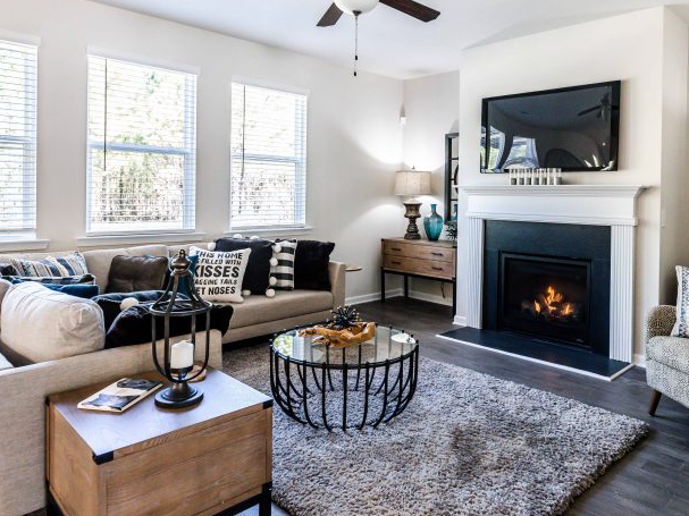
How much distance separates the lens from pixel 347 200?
5.97 m

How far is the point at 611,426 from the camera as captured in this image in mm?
2838

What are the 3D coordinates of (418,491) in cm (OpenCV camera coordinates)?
(32, 98, 229)

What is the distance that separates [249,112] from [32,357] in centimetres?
347

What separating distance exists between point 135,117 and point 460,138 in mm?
2918

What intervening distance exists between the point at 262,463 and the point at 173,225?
319cm

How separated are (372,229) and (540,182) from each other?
2338 mm

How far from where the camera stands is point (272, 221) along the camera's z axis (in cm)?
540

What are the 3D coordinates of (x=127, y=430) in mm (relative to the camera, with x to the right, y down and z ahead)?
(-657, 521, 1702)

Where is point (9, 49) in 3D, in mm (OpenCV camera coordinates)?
(-2326, -1470, 3740)

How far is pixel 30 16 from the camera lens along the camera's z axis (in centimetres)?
377

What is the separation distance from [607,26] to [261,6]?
2.70 metres

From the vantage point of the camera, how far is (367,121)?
19.9ft

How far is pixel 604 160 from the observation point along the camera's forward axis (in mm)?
4006

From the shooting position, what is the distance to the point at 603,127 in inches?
156

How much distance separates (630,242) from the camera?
3881 mm

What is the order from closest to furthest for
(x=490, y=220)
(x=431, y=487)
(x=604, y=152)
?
1. (x=431, y=487)
2. (x=604, y=152)
3. (x=490, y=220)

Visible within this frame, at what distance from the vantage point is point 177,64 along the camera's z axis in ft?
14.8

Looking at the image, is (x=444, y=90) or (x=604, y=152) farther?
(x=444, y=90)

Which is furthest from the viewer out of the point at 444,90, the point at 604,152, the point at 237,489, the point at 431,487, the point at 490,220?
the point at 444,90

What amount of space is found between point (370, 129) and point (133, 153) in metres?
2.74

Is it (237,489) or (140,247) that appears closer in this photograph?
(237,489)

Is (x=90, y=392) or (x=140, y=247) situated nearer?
(x=90, y=392)
